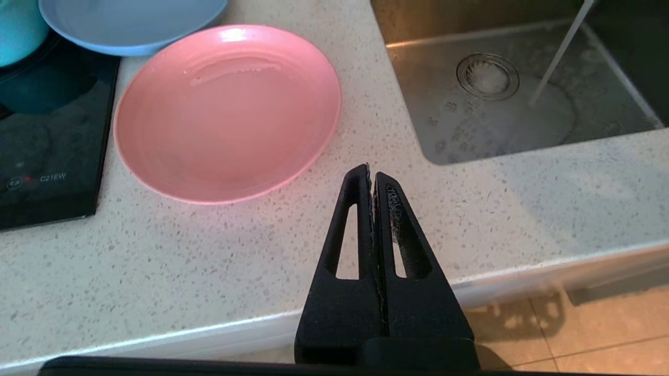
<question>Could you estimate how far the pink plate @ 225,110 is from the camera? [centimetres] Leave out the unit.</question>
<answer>34.1</answer>
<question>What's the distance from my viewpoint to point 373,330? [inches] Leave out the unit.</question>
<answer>3.0</answer>
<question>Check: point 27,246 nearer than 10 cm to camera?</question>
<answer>Nope.</answer>
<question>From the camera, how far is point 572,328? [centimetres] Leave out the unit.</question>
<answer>93.5</answer>
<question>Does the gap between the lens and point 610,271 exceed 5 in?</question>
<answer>Yep.</answer>
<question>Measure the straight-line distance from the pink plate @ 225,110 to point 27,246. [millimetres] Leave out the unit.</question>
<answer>201</answer>
